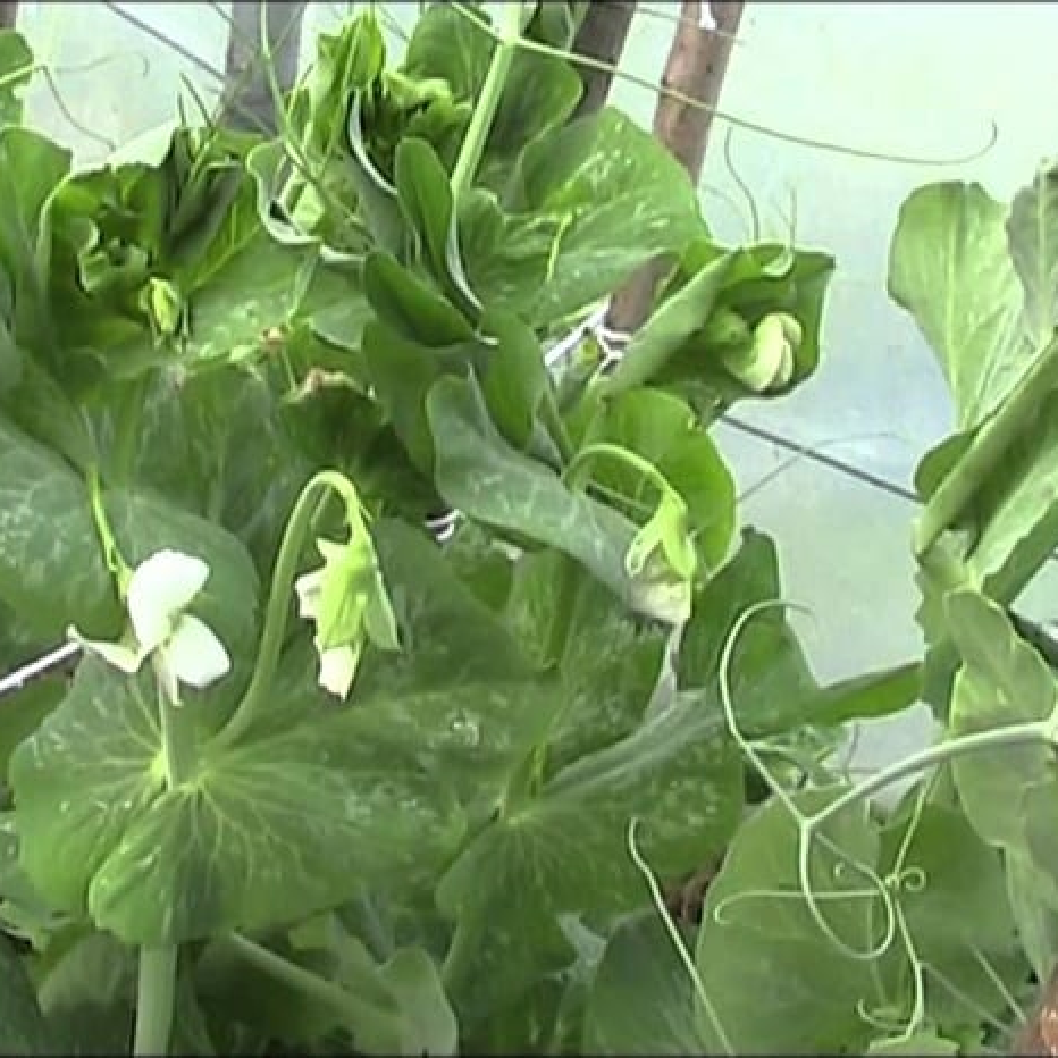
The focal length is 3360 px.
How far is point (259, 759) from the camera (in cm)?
57.7
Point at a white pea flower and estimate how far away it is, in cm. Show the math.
Pixel: (346, 609)
Opposite edges: (341, 698), (357, 525)
Size in the image = √((357 − 341)² + (698 − 525)²) = 174 px
True size ≈ 2.7 cm
Distance = focal length × true size / size in the image = 3360 × 2.7 / 174 = 52.1 cm
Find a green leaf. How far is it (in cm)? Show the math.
Pixel: (275, 779)
Opposite edges: (26, 870), (530, 679)
Size in the image = √((530 − 26)² + (870 − 679)²) = 539 px
True size ≈ 9.2 cm
Distance = focal length × true size / size in the image = 3360 × 9.2 / 539 = 57.4 cm
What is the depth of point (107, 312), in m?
0.571
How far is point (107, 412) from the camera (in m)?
0.581
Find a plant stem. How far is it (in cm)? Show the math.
Pixel: (282, 598)
Opposite edges: (230, 743), (328, 471)
Size in the image = √((328 − 230)² + (743 − 471)²) = 289 px
True size ≈ 4.8 cm
Distance = focal length × true size / size in the image = 3360 × 4.8 / 289 = 55.8 cm
